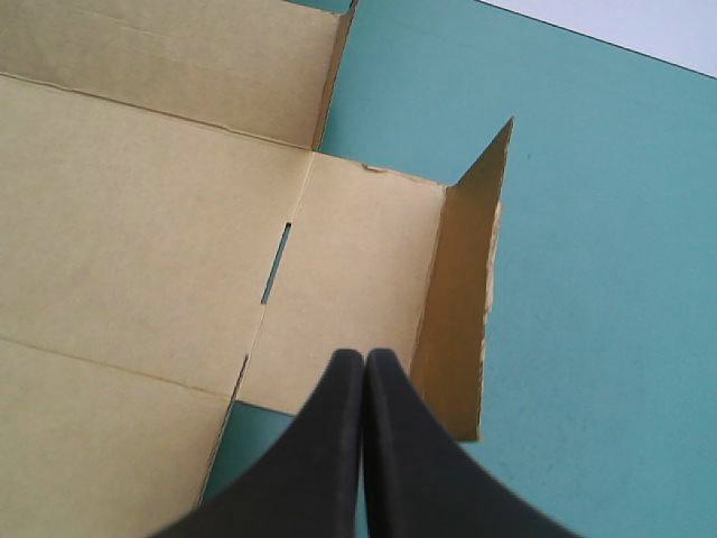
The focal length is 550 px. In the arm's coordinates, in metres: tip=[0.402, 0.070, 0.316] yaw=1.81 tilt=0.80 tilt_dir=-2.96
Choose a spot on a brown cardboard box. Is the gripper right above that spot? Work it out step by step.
Brown cardboard box: pixel (148, 212)
Going straight down, the gripper lands at: (331, 460)
Offset right in the image ≈ -0.131 m
Offset up in the image ≈ 0.154 m
Image right, in the arm's axes = (cos(yaw), sin(yaw)) = (cos(1.81), sin(1.81)) = (-0.237, 0.972)
Image up, in the arm's axes = (-sin(yaw), cos(yaw)) = (-0.972, -0.237)
Move = offset right × image right + offset up × image up = -0.131 × (-0.237, 0.972) + 0.154 × (-0.972, -0.237) = (-0.119, -0.164) m
New position = tip + move = (0.402, 0.070) + (-0.119, -0.164) = (0.283, -0.094) m
Length of the move = √((-0.119)² + (-0.164)²) = 0.203 m
Lined up (within 0.02 m)? 0.203 ≥ 0.02, so no
